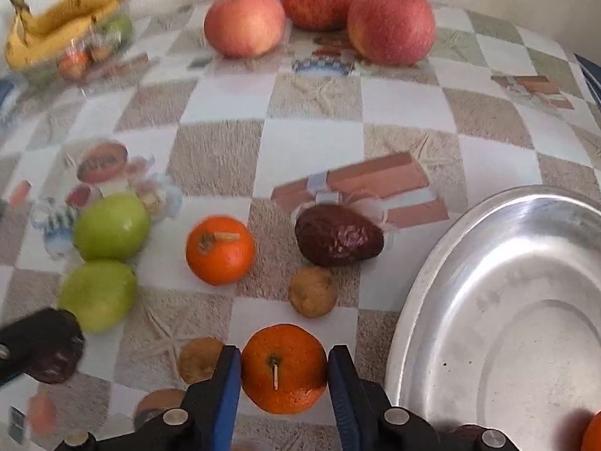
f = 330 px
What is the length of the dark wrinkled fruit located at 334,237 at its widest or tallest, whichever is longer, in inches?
About 1.7 in
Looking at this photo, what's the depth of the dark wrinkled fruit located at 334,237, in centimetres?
About 14.8 cm
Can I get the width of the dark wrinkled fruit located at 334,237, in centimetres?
About 2.8 cm
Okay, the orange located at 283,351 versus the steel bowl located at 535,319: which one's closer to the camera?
The orange
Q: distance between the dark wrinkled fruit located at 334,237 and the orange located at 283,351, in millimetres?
About 58 mm
